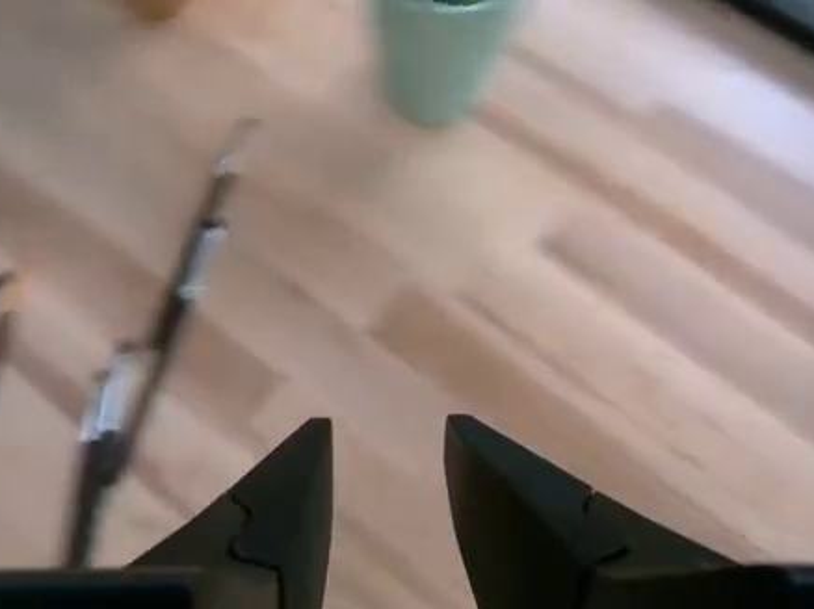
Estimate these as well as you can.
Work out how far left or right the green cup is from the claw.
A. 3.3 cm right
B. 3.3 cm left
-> A
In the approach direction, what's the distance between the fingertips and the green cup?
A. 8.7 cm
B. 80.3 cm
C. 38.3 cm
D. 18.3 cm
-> D
